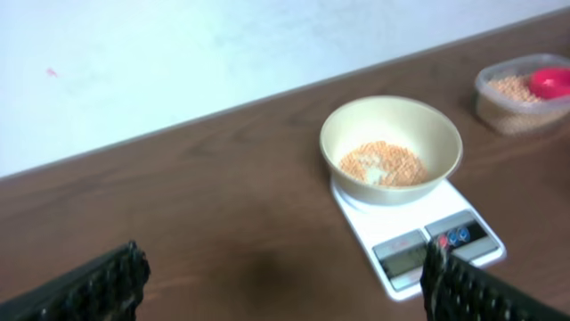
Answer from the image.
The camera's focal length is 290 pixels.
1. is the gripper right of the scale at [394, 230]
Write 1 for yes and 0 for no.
0
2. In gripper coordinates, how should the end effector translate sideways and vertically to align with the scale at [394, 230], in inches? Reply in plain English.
Move 5.3 inches to the right and 6.4 inches down.
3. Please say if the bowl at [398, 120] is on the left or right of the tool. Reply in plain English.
Going by the photo, right.
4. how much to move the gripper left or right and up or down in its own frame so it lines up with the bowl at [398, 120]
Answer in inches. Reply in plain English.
To center the bowl at [398, 120] on the tool axis, the gripper moves 6.2 inches to the right and 2.2 inches down.
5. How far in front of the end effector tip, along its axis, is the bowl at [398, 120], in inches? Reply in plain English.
Close to 12.7 inches.
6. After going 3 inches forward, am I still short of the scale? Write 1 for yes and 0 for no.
1
